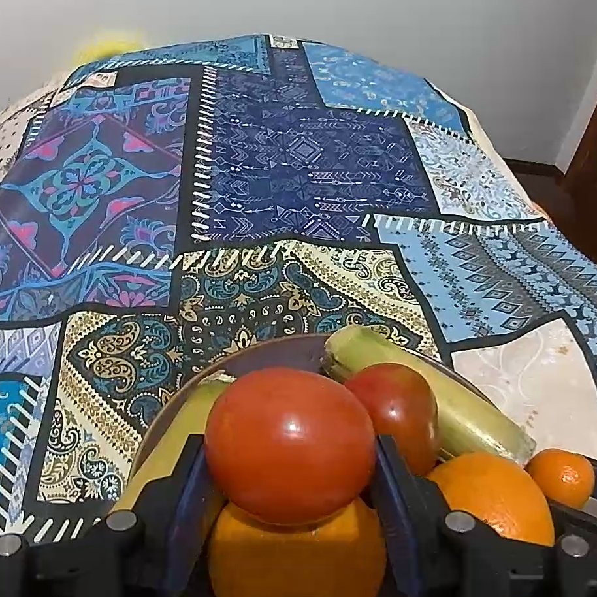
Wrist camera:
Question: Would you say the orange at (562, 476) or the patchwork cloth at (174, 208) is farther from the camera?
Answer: patchwork cloth

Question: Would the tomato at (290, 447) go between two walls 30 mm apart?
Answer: No

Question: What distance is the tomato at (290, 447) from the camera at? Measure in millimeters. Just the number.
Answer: 102

